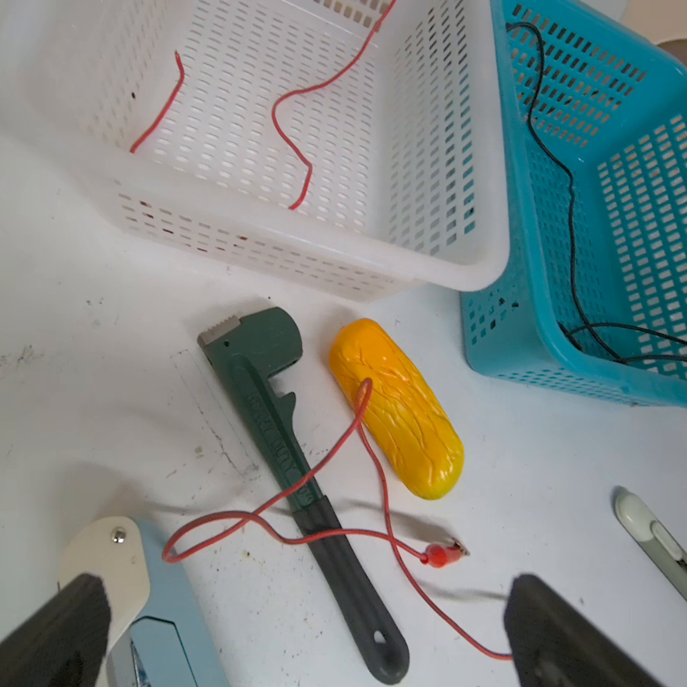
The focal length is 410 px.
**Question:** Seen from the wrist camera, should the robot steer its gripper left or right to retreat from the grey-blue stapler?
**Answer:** right

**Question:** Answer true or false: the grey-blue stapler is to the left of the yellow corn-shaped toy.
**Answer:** true

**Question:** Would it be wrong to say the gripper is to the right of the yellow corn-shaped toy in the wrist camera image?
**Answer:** yes

